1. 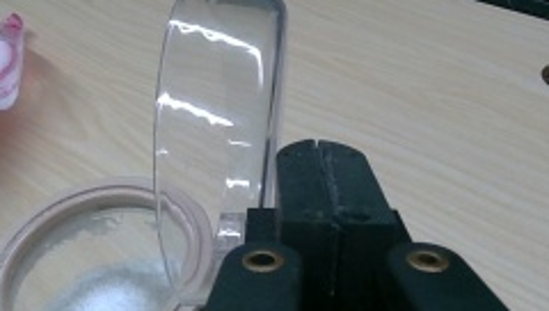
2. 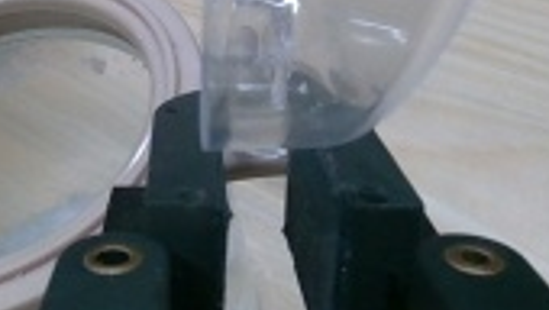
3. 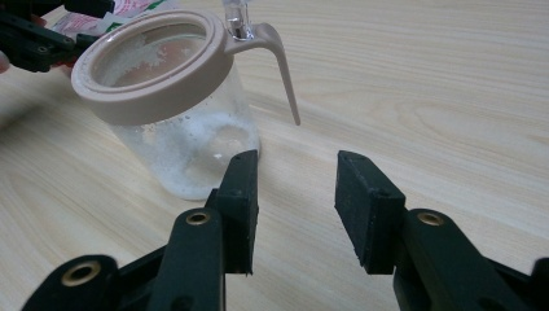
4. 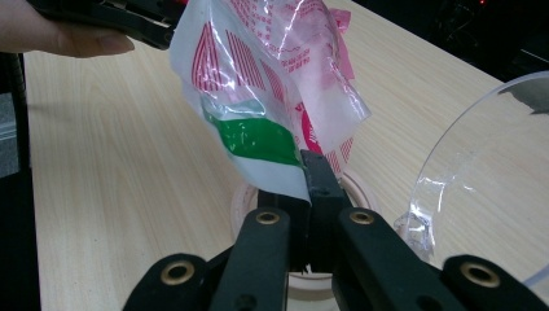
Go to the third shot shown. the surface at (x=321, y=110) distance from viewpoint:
22.3 cm
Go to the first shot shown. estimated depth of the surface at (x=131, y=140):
35.3 cm
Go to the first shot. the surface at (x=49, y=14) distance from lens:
50.2 cm
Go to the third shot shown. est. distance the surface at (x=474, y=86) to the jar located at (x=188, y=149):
21.4 cm
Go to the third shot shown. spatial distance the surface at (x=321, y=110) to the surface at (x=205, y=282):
18.9 cm
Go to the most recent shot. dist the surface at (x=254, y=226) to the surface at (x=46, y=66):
44.4 cm
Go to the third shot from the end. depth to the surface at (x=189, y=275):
7.6 cm
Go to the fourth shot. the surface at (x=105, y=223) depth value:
23.1 cm
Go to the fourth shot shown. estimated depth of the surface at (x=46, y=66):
37.0 cm
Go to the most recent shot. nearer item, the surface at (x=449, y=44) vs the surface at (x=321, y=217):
the surface at (x=321, y=217)
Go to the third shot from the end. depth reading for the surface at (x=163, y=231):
7.4 cm
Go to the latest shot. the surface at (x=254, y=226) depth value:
7.1 cm
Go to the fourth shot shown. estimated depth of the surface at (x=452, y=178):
12.7 cm
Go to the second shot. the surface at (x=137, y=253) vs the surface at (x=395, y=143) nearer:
the surface at (x=137, y=253)
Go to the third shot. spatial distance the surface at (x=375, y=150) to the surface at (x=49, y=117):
31.0 cm
